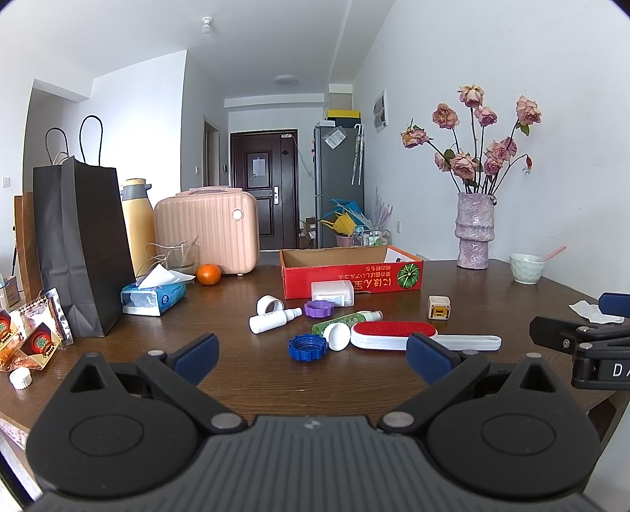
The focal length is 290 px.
### Pixel 403,61 closer than 300cm to the lens?
(A) Yes (B) No
(A) Yes

### Could you tell me how far apart pixel 373,147 and pixel 403,61 really are?
(A) 115cm (B) 62cm
(A) 115cm

### Can you tell how much farther the camera is from pixel 247,119 than from pixel 337,33?
(A) 108cm (B) 226cm
(B) 226cm

### What's the front-to-back distance from pixel 348,304 to pixel 143,71, relative to the camera?
(A) 276cm (B) 422cm (C) 181cm (D) 118cm
(C) 181cm

### How far does pixel 373,147 lie from the point of view of this shot?
(A) 280cm (B) 549cm
(A) 280cm

### What depth would a depth sensor at the camera report for pixel 393,311?
(A) 83cm (B) 55cm
(B) 55cm

